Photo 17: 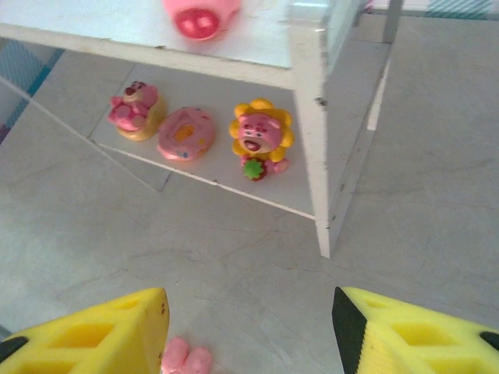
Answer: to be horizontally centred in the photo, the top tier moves right.
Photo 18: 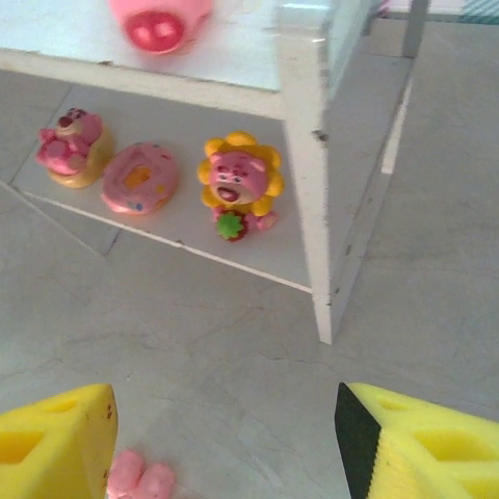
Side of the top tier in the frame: left.
